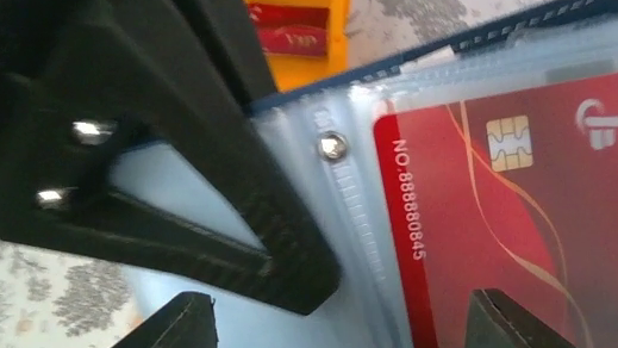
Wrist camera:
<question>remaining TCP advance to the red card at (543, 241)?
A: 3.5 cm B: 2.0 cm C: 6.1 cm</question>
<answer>B</answer>
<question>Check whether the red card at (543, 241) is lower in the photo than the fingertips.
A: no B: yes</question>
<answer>A</answer>
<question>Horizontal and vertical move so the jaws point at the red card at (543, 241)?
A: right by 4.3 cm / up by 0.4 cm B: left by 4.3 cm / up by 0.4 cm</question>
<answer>A</answer>
